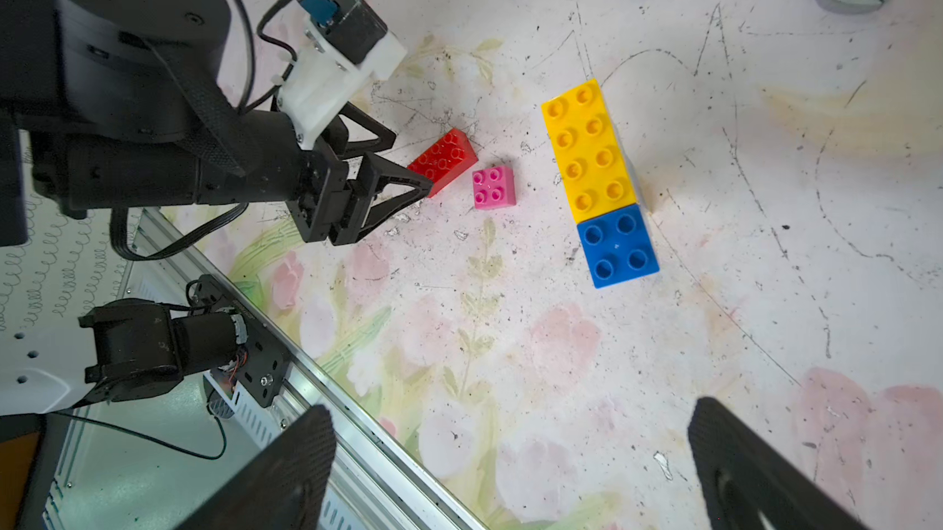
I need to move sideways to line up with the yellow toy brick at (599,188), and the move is 44 mm to the right.
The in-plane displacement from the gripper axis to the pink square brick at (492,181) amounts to 16 mm to the left and 35 mm down.
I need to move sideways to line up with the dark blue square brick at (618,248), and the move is 52 mm to the right.
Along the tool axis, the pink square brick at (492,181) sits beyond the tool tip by 234 mm.
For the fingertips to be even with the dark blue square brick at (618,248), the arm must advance 92 mm.
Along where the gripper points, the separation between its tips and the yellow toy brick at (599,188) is 109 mm.
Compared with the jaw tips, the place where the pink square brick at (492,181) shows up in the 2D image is higher.
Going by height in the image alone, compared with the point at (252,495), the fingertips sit higher.
